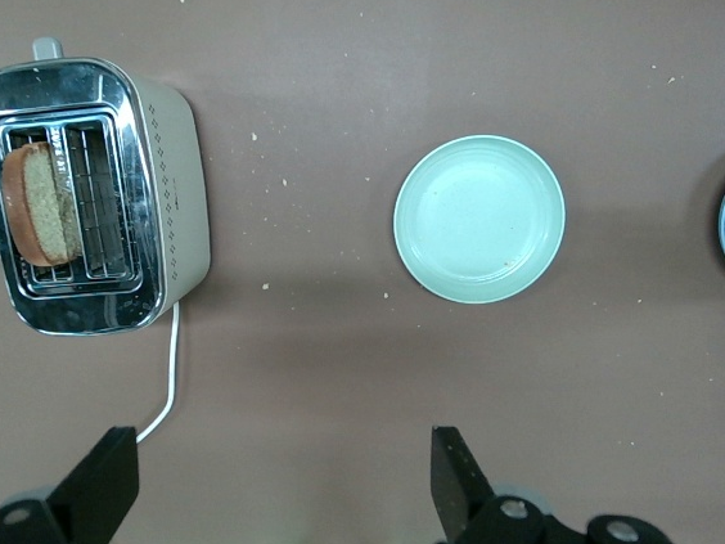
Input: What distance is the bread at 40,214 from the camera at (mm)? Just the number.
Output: 412
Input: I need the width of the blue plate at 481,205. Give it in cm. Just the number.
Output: 19.8
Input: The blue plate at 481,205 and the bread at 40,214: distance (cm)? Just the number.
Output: 46.4
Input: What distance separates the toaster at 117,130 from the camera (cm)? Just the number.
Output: 42.7
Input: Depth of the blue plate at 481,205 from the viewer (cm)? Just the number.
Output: 59.4
